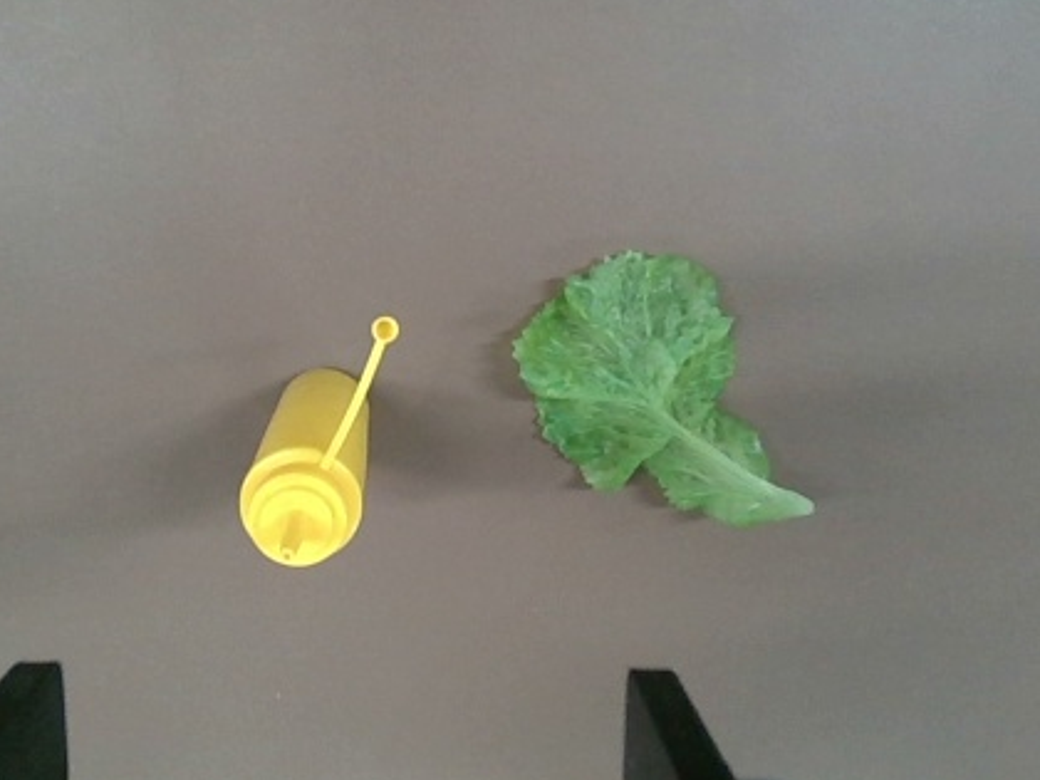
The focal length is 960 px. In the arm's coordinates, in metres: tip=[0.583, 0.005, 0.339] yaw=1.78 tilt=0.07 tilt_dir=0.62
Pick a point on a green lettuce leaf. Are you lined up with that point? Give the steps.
Green lettuce leaf: pixel (627, 357)
Where the gripper would land: (372, 342)
Error right in the image ≈ 0.129 m
Error up in the image ≈ -0.007 m
Image right, in the arm's axes = (cos(yaw), sin(yaw)) = (cos(1.78), sin(1.78)) = (-0.208, 0.978)
Image up, in the arm's axes = (-sin(yaw), cos(yaw)) = (-0.978, -0.208)
Move = error right * image right + error up * image up = 0.129 * (-0.208, 0.978) + (-0.007) * (-0.978, -0.208) = (-0.020, 0.128) m
New position = tip + move = (0.583, 0.005) + (-0.020, 0.128) = (0.563, 0.133) m
Length of the move = sqrt((-0.020)^2 + 0.128^2) = 0.130 m
Lined up (within 0.02 m)? 0.130 >= 0.02, so no
